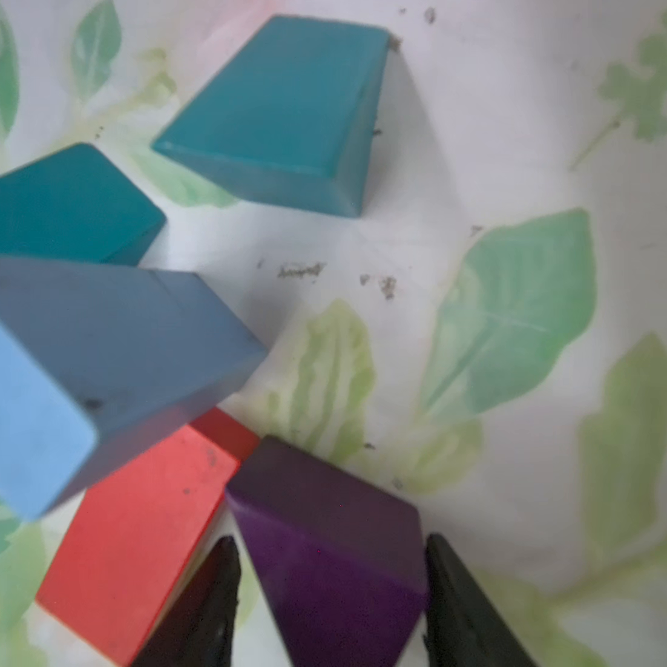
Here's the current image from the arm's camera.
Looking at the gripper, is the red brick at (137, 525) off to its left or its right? I'm going with left.
